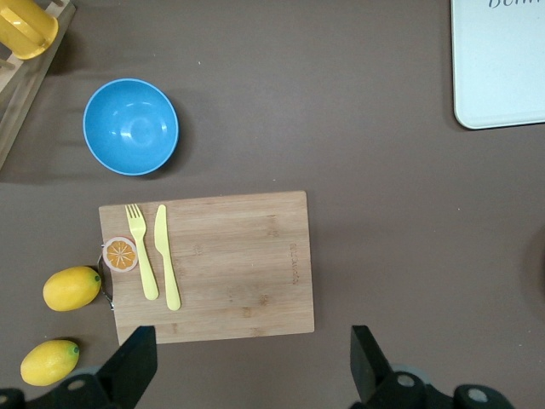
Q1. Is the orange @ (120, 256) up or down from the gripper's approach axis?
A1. Down

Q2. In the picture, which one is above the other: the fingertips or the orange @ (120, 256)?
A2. The orange @ (120, 256)

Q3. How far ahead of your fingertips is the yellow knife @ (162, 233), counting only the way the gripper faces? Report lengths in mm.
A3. About 360 mm

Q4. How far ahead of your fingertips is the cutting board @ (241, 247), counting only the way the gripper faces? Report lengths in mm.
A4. About 364 mm

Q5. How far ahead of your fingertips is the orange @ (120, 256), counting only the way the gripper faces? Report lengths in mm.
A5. About 359 mm

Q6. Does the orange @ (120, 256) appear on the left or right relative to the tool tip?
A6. Left

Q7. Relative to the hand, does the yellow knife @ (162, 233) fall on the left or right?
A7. Left

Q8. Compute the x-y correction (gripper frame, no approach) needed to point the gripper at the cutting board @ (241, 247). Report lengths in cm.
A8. Left by 4.4 cm, then down by 3.3 cm

